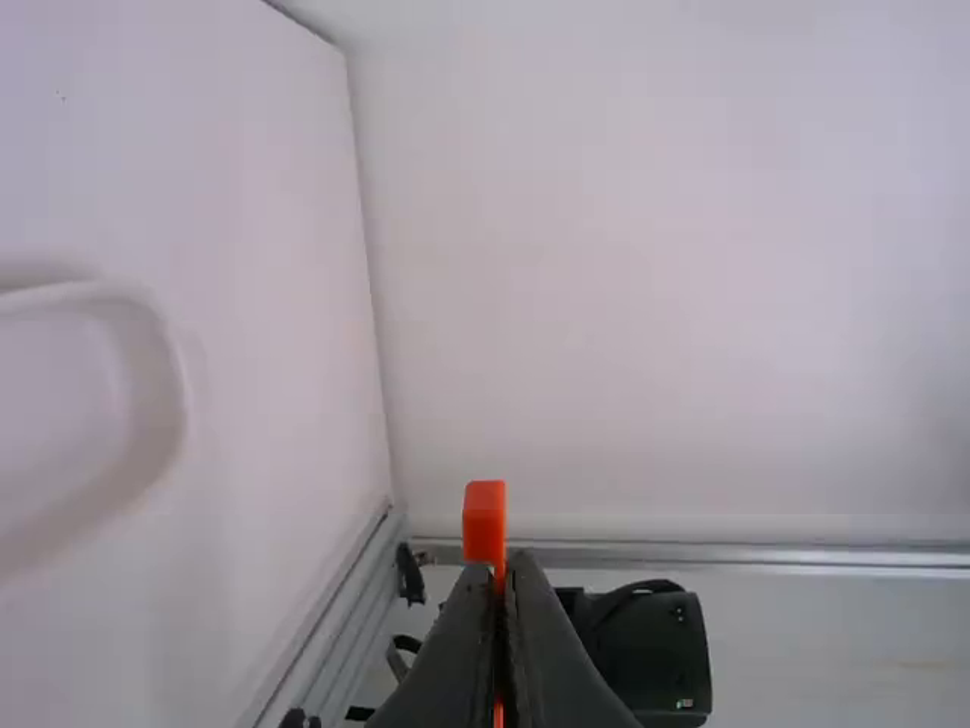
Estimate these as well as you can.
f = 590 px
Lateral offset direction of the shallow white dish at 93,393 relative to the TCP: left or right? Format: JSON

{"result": "left"}

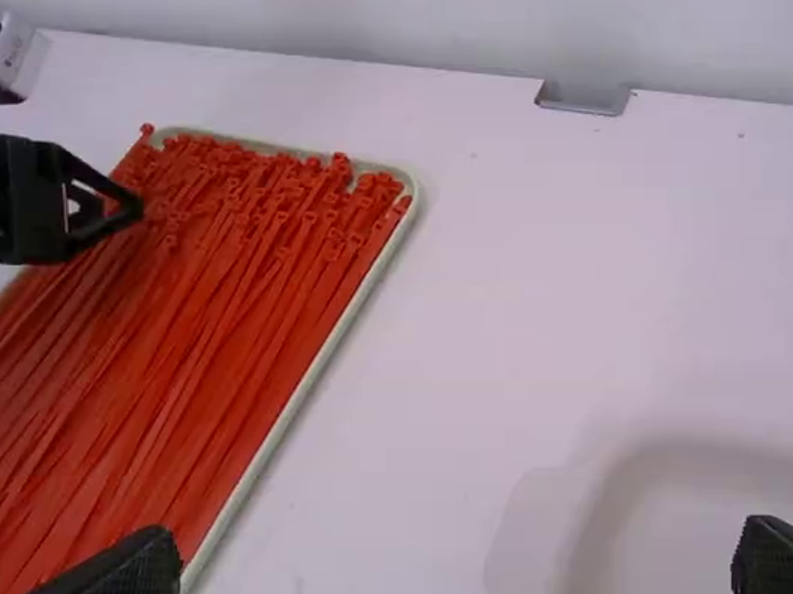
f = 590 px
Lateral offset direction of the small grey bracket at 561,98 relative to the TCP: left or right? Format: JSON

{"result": "right"}

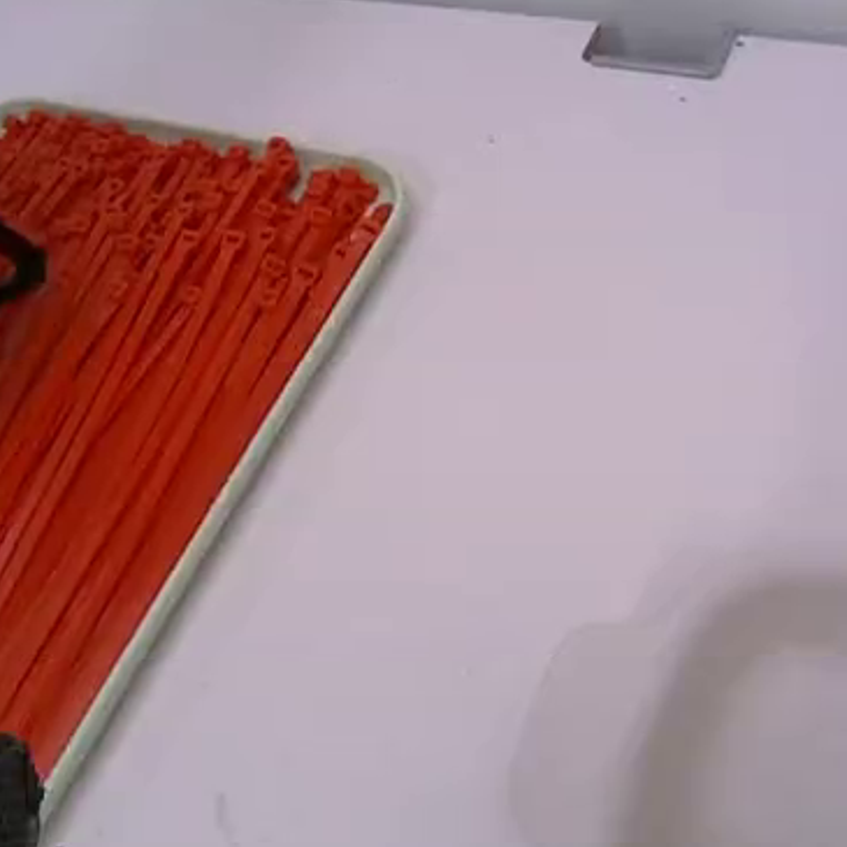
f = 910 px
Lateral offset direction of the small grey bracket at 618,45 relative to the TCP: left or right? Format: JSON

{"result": "right"}

